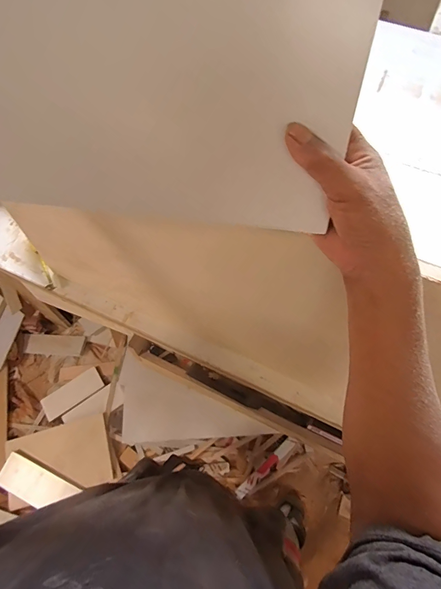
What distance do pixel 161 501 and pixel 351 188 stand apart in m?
0.33

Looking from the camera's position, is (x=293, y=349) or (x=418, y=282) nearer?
(x=418, y=282)

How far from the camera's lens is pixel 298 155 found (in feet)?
0.78

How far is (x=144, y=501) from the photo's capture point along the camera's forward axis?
0.34 meters

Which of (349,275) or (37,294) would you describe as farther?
(37,294)

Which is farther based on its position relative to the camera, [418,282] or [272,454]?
[272,454]

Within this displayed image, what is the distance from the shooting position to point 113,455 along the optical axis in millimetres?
1245

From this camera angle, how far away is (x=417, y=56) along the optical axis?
1035 millimetres

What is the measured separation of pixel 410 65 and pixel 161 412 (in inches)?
52.52

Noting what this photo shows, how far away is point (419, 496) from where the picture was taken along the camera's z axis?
10.01 inches

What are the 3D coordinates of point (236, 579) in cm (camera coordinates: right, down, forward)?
(1.1, 20.0, 25.1)

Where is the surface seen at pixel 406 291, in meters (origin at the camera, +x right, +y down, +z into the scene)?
(0.131, -0.002, 0.252)

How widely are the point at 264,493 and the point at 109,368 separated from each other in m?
0.71

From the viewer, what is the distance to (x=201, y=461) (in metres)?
1.23

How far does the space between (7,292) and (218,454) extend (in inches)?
36.19

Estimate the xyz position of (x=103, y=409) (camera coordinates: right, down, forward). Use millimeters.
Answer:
(-423, 415, 1290)

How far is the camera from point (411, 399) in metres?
0.26

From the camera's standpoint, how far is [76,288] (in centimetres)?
68.7

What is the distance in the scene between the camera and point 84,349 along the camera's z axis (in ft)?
4.59

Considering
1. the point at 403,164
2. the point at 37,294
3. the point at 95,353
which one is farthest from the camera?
the point at 95,353

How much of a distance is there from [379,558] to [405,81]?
1.13 metres

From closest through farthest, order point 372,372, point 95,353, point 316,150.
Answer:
1. point 316,150
2. point 372,372
3. point 95,353

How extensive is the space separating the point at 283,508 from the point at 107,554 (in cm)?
110.0
